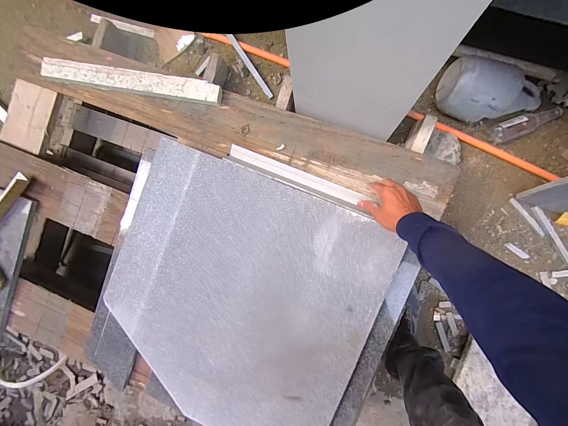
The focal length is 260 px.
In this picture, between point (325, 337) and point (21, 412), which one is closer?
point (325, 337)

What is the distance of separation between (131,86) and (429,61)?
66.1 centimetres

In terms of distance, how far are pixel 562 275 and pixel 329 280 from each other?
789 millimetres

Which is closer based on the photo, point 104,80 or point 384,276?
point 384,276

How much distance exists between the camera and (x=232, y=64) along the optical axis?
0.863m

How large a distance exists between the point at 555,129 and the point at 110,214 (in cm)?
126.0

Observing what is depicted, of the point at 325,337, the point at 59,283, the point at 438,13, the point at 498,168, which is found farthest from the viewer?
the point at 59,283

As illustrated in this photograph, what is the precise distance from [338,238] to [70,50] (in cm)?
82.5

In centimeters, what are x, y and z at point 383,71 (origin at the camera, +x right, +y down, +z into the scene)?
(21.6, -30.8, 56.3)

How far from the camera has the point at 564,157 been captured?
0.742 meters

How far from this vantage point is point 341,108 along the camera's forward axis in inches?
27.32

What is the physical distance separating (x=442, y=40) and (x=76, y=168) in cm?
103.6

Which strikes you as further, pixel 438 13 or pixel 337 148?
pixel 337 148

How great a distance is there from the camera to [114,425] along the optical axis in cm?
108.2

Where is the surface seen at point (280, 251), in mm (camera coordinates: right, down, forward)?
(-8, 88, 589)

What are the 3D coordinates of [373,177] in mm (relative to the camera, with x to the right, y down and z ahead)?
(199, -79, 579)

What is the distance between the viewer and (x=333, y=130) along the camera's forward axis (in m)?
0.584

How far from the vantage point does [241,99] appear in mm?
617

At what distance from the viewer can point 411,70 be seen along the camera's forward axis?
0.527 metres

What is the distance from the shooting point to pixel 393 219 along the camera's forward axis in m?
0.468

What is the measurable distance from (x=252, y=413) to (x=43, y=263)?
2.939 ft

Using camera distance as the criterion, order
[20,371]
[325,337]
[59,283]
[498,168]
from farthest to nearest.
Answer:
[20,371], [59,283], [498,168], [325,337]

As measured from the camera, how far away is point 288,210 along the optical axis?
580mm
